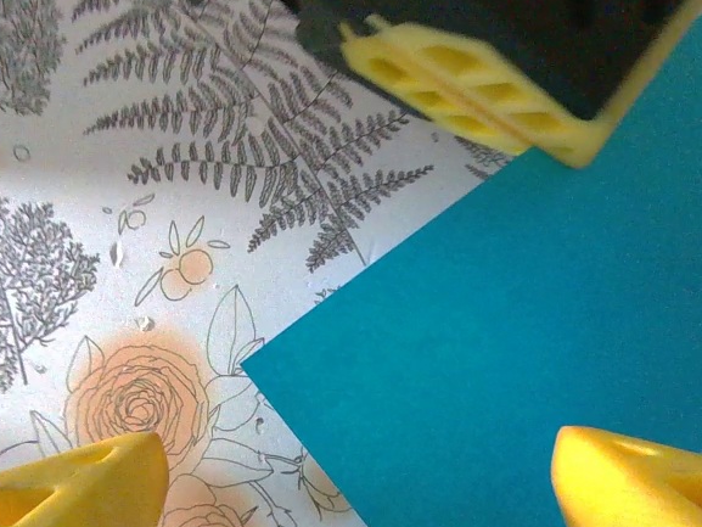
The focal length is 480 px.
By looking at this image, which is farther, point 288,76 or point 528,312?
point 288,76

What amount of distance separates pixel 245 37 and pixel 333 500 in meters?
0.148

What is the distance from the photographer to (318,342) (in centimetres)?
9.5

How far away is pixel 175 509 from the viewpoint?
0.128 m

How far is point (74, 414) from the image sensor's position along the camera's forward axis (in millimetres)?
134

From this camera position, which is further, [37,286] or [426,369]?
[37,286]

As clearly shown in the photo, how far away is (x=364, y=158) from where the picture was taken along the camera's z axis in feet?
0.492

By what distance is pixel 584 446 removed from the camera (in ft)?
0.266

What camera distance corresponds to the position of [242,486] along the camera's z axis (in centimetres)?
12.9

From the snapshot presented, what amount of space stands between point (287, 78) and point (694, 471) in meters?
0.146

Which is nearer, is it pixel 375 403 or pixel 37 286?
pixel 375 403

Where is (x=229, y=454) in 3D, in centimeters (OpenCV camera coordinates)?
(-3.4, 5.3, 13.1)

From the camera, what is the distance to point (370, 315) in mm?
97

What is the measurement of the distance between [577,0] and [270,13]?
0.406ft

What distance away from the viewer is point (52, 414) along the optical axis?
0.134 meters

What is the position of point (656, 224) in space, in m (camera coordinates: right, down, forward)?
(0.069, -0.009, 0.106)
